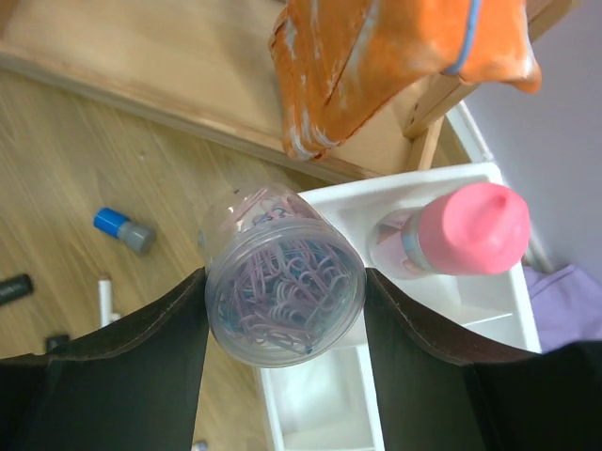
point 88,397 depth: 0.061 m
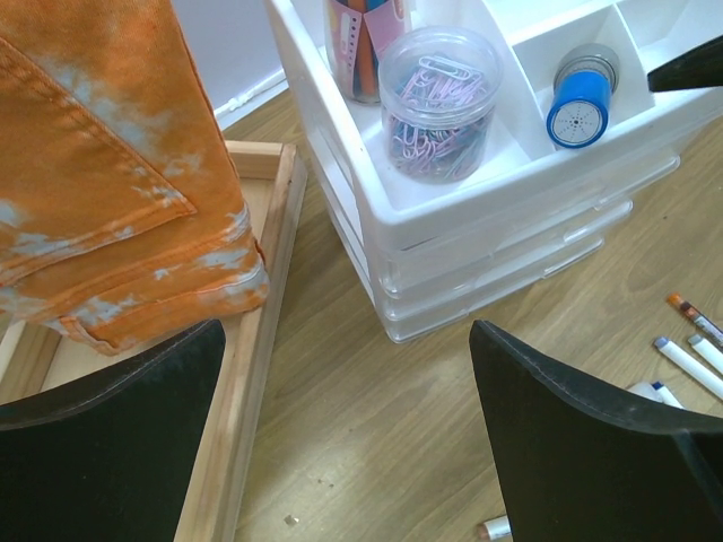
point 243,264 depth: 0.342 m
